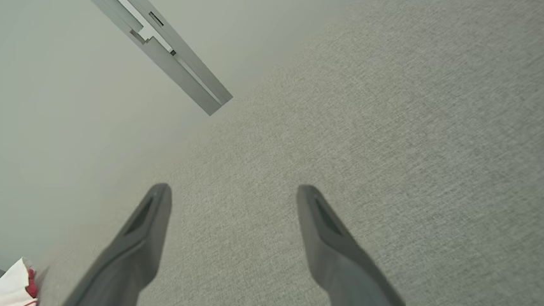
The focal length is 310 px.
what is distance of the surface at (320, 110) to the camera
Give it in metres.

The camera is 0.290 metres from the surface at (320, 110).

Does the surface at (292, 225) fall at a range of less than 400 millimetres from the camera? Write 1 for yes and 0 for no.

1

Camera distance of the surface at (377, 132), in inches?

It's roughly 9.3 inches from the lens.

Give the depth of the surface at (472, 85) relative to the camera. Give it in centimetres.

That's 22.0 centimetres.

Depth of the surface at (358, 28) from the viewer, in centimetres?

Close to 35.3 centimetres.

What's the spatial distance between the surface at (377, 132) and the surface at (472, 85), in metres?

About 0.062 metres, straight-line.

